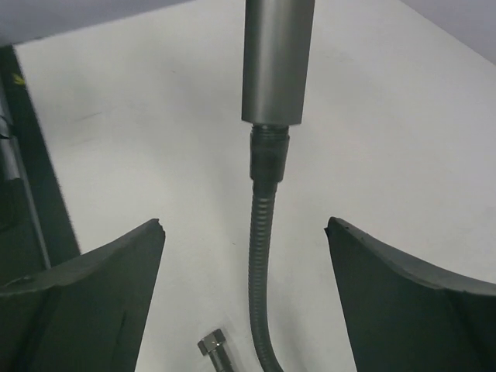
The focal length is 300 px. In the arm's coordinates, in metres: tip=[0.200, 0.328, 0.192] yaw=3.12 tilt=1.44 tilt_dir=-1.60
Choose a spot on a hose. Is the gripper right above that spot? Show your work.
Hose: at (260, 256)
Spot straight below the gripper: (240, 302)
Offset right in the image ≈ 0.010 m
Offset up in the image ≈ 0.000 m
Image right, in the arm's axes = (cos(yaw), sin(yaw)) = (cos(3.12), sin(3.12)) = (-1.000, 0.022)
Image up, in the arm's axes = (-sin(yaw), cos(yaw)) = (-0.022, -1.000)
Move = offset right × image right + offset up × image up = 0.010 × (-1.000, 0.022) + 0.000 × (-0.022, -1.000) = (-0.010, 0.000) m
New position = tip + move = (0.200, 0.328) + (-0.010, 0.000) = (0.190, 0.328) m
Length of the move = √((-0.010)² + 0.000²) = 0.010 m
Lined up (within 0.02 m)? 0.010 < 0.02, so yes
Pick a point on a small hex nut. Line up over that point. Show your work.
Small hex nut: at (211, 342)
Spot straight below the gripper: (240, 302)
Offset right in the image ≈ -0.026 m
Offset up in the image ≈ -0.037 m
Image right, in the arm's axes = (cos(yaw), sin(yaw)) = (cos(3.12), sin(3.12)) = (-1.000, 0.022)
Image up, in the arm's axes = (-sin(yaw), cos(yaw)) = (-0.022, -1.000)
Move = offset right × image right + offset up × image up = -0.026 × (-1.000, 0.022) + (-0.037) × (-0.022, -1.000) = (0.027, 0.036) m
New position = tip + move = (0.200, 0.328) + (0.027, 0.036) = (0.227, 0.364) m
Length of the move = √(0.027² + 0.036²) = 0.045 m
Lined up before moving (within 0.02 m)? 0.045 ≥ 0.02, so no
